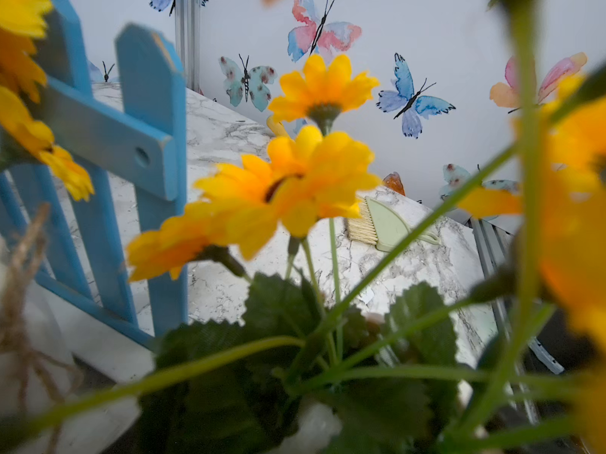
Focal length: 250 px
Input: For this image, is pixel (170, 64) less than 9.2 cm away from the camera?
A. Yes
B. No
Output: A. Yes
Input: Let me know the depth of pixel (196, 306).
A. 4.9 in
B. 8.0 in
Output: B. 8.0 in
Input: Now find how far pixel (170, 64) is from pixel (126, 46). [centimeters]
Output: 1.3 cm
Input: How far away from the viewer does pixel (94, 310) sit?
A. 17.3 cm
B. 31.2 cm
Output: A. 17.3 cm
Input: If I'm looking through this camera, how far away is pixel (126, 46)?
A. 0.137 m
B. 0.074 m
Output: B. 0.074 m
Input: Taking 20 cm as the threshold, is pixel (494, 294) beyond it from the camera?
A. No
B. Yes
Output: A. No
